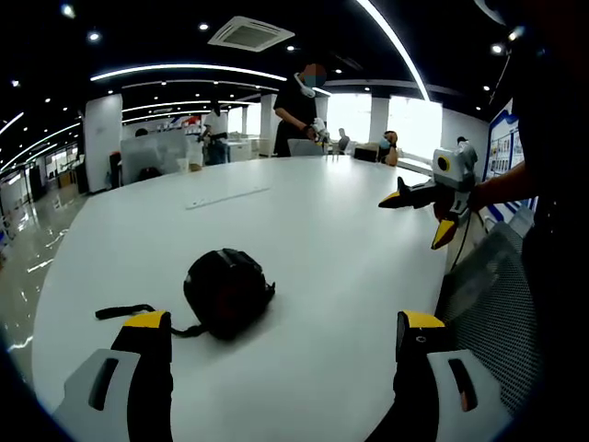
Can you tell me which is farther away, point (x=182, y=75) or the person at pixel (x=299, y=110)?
Point (x=182, y=75).
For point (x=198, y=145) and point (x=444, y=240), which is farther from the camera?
Point (x=198, y=145).
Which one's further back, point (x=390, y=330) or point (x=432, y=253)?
Point (x=432, y=253).
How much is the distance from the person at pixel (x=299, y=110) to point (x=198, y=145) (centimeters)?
99.1 cm.
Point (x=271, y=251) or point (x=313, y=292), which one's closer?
Point (x=313, y=292).
